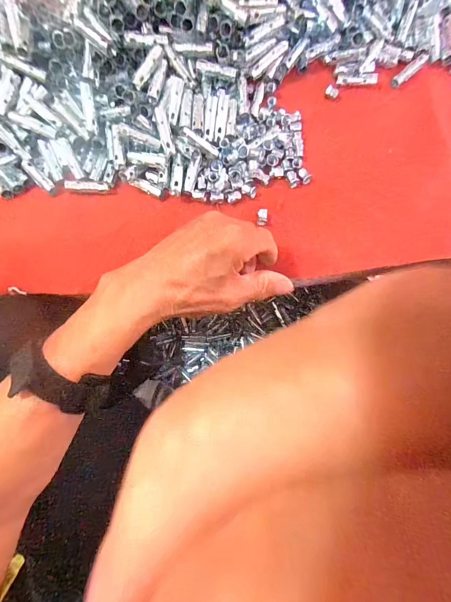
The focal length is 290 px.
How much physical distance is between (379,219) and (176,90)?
22.7 cm

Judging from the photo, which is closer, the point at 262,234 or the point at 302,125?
the point at 262,234

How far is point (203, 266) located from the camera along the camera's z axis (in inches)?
8.39

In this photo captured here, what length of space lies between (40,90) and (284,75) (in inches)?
9.39

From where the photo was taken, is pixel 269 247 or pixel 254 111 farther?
pixel 254 111

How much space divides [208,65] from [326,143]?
137 mm

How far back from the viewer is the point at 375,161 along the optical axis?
0.29m

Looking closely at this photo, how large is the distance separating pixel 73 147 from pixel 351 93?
288 millimetres

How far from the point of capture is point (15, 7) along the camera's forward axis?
0.26 meters

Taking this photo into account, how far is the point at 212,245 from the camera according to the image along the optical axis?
21.3 centimetres

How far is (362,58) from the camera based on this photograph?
0.28m

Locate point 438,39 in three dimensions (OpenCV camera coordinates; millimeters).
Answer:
(219, -269, 299)

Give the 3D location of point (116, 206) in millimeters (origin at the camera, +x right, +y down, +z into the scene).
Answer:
(-107, -93, 285)

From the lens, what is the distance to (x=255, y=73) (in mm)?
287

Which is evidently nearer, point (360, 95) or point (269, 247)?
point (269, 247)

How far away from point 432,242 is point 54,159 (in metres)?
0.37

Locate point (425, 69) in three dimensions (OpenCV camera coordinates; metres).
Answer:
(0.209, -0.241, 0.303)

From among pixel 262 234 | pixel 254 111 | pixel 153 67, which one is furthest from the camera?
pixel 254 111

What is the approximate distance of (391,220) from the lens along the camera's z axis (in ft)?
0.93

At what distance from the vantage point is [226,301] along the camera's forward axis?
0.23 meters

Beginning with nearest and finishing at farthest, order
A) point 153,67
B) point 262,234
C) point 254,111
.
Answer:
1. point 262,234
2. point 153,67
3. point 254,111

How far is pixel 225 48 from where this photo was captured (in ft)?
0.91

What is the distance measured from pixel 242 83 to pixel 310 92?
74 mm
